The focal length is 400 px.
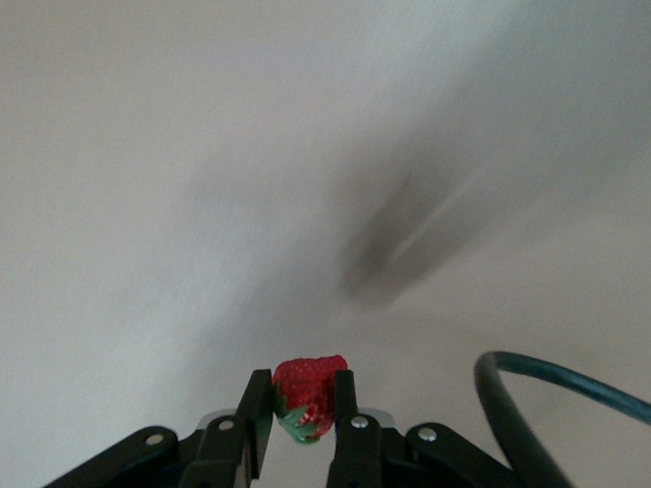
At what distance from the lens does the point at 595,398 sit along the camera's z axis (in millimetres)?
224

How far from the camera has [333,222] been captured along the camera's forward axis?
208mm

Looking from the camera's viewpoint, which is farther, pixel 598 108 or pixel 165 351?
pixel 165 351

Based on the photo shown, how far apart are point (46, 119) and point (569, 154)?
26.3 cm

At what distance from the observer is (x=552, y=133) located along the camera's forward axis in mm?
180

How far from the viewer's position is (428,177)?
19.4 cm

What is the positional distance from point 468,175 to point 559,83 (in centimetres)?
5.4

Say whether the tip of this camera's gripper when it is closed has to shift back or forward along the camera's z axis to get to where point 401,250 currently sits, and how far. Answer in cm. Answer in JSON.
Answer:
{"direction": "forward", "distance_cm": 4.5}

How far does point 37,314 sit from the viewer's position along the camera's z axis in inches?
9.86

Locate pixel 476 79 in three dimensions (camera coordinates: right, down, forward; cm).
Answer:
(6.7, -7.5, 17.6)

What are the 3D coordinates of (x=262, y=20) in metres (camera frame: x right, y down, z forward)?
(-0.030, -0.102, 0.178)

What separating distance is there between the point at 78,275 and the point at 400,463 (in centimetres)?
21.9

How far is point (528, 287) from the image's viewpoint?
0.682 ft

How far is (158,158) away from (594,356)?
0.858 feet

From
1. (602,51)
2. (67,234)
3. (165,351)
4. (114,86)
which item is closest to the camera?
(602,51)

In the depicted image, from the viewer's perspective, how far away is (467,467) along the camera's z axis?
0.095 metres

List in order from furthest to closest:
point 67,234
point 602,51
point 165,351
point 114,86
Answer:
point 165,351 > point 67,234 > point 114,86 > point 602,51

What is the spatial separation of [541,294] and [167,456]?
190mm

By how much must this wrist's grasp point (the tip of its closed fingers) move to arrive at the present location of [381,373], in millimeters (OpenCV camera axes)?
(43, 18, 74)

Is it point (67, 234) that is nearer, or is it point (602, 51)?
point (602, 51)

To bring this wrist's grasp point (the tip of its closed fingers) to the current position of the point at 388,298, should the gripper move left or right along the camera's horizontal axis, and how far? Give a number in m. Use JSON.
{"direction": "right", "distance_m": 0.044}

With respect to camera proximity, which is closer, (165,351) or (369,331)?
(369,331)

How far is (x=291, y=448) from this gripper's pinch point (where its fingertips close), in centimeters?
13.1

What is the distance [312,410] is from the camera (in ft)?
0.476

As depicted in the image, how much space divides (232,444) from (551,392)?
202 mm

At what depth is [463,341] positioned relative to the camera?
0.224 m

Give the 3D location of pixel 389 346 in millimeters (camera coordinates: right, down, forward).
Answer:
(36, 59, 230)
